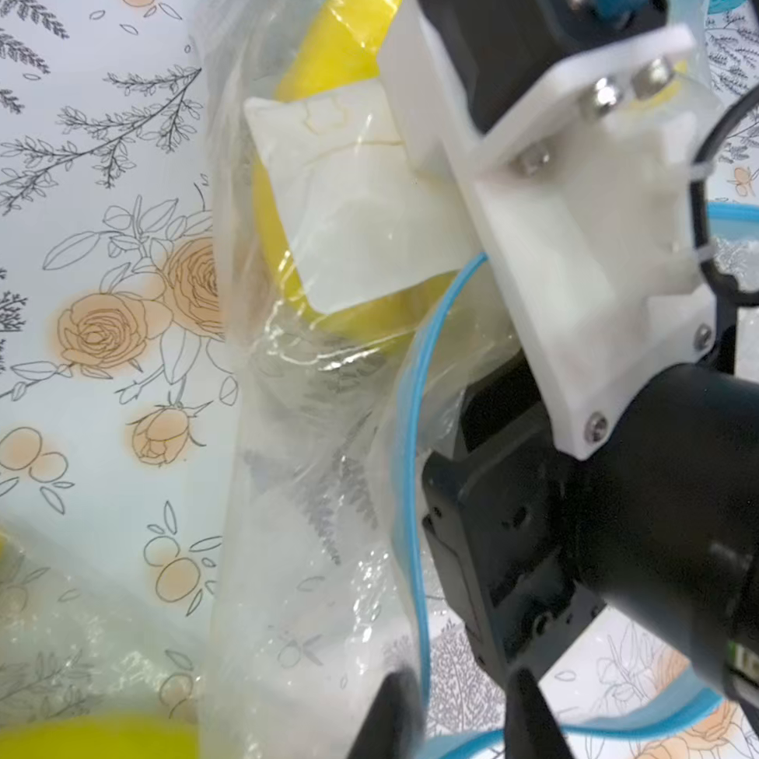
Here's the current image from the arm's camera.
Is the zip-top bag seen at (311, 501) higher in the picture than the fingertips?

yes

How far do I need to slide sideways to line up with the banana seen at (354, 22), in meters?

0.027 meters to the left

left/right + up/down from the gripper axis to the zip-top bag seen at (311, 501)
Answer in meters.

0.049 meters to the left, 0.026 meters down

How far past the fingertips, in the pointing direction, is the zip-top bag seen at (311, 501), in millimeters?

about 87 millimeters

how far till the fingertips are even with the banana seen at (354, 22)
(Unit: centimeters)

about 11.3 centimeters

